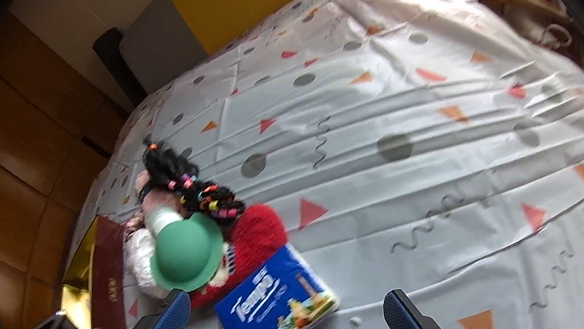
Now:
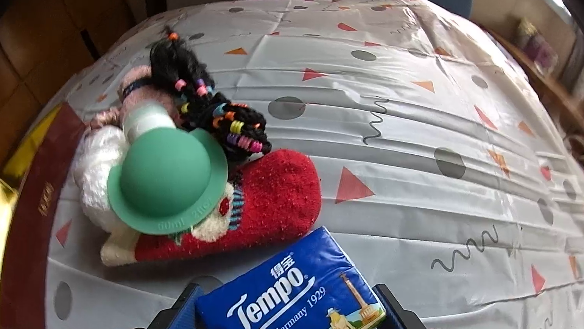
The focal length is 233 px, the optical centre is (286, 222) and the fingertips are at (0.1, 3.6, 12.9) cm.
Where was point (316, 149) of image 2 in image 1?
[278, 193]
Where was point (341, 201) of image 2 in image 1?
[303, 227]
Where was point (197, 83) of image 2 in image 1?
[182, 179]
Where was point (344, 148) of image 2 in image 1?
[299, 182]
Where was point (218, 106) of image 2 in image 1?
[198, 194]
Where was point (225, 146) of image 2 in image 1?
[215, 219]
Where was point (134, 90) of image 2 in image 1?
[145, 195]
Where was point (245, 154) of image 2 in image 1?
[230, 219]
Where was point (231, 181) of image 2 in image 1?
[227, 241]
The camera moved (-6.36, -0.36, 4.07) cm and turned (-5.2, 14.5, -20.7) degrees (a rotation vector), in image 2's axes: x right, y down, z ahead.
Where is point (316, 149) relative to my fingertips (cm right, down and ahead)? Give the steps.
In image 1: (278, 193)
Lens distortion: small
Corrected for the turn = (278, 193) rotated by (5.2, -14.5, 20.7) degrees = (233, 158)
Shift in x = 233 - 316 = -83 px
Pixels from centre = 233 - 286 = -53 px
Depth = (focal length · move right - pixels from centre · move ahead) / shift = (233 · (-6.36) - (-53) · 4.07) / (-83) = (-1481.88 - (-215.71)) / (-83) = -1266.17 / (-83) = 15.3 cm
Right of the camera = (x - centre x) · depth / focal length = (316 - 286) · 15.3 / 233 = 2.0 cm
Down from the camera = (y - centre y) · depth / focal length = (149 - 222) · 15.3 / 233 = -4.8 cm
From the fingertips = (right, down, depth) - fingertips = (2.0, -4.8, 15.3) - (0.1, 3.6, 12.9) = (1.9, -8.4, 2.4) cm
Between the fingers? no
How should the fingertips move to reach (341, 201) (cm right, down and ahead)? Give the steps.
In image 1: (303, 227)
Lens distortion: small
Corrected for the turn = (303, 227) rotated by (5.2, -14.5, 20.7) degrees = (246, 201)
Shift in x = 246 - 341 = -95 px
Pixels from centre = 246 - 286 = -40 px
Depth = (focal length · move right - pixels from centre · move ahead) / shift = (233 · (-6.36) - (-40) · 4.07) / (-95) = (-1481.88 - (-162.8)) / (-95) = -1319.08 / (-95) = 13.9 cm
Right of the camera = (x - centre x) · depth / focal length = (341 - 286) · 13.9 / 233 = 3.3 cm
Down from the camera = (y - centre y) · depth / focal length = (201 - 222) · 13.9 / 233 = -1.3 cm
From the fingertips = (right, down, depth) - fingertips = (3.3, -1.3, 13.9) - (0.1, 3.6, 12.9) = (3.2, -4.9, 1.0) cm
Between the fingers? no
